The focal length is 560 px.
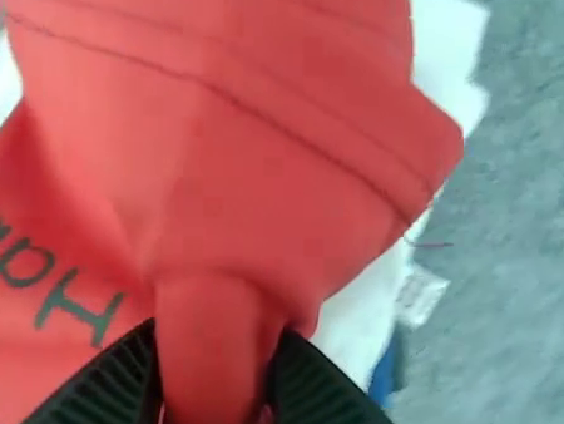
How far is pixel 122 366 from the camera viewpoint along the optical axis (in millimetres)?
108

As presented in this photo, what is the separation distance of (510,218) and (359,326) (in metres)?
0.121

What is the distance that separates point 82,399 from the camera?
0.316ft

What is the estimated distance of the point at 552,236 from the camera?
0.251 m

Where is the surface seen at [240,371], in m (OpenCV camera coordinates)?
(-0.009, 0.033, 0.114)

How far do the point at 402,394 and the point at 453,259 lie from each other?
0.065 meters

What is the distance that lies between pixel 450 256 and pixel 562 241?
0.048m

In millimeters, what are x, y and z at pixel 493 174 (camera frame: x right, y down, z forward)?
(89, -15, 245)

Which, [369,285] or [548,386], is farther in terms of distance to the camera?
[548,386]

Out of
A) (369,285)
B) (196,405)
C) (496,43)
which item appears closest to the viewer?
(196,405)

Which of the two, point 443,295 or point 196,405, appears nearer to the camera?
point 196,405

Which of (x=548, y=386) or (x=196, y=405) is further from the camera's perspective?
(x=548, y=386)

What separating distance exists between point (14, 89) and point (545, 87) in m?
0.203

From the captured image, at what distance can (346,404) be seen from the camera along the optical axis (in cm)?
10.0

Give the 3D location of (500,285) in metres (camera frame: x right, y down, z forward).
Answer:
(0.096, 0.032, 0.252)

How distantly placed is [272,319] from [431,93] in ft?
0.234

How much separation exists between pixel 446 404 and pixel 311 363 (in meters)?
0.170

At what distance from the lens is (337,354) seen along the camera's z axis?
16.1 centimetres

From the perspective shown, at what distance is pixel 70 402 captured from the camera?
9.5 cm

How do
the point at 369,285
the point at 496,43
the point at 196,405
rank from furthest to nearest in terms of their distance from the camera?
the point at 496,43 → the point at 369,285 → the point at 196,405

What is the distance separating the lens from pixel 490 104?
24.1 cm

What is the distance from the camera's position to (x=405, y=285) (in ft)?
0.511

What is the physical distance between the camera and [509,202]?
248 mm
